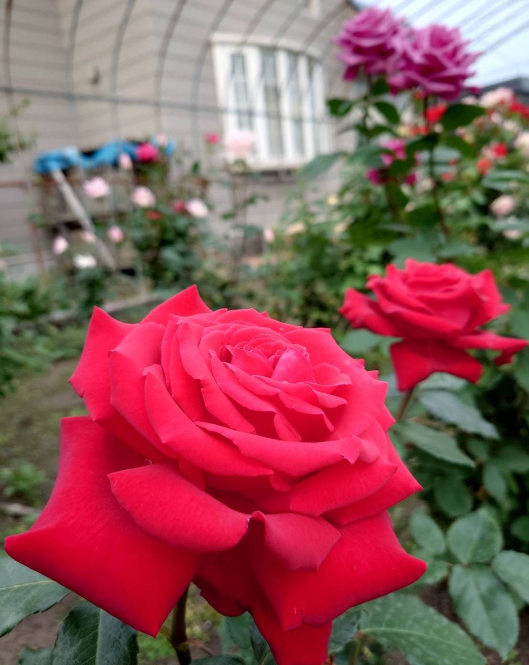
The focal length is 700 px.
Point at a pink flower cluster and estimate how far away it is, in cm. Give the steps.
Pixel: (406, 54)
Edges: (338, 35), (472, 72)
Apparent span = √((472 - 338)² + (72 - 35)²) = 139 px
Actual span ≈ 18.0 cm
Depth = focal length · actual span / apparent span = 700 · 18.0 / 139 = 90.6 cm
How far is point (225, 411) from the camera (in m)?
0.55
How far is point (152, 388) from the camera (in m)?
0.55
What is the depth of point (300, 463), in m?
0.54
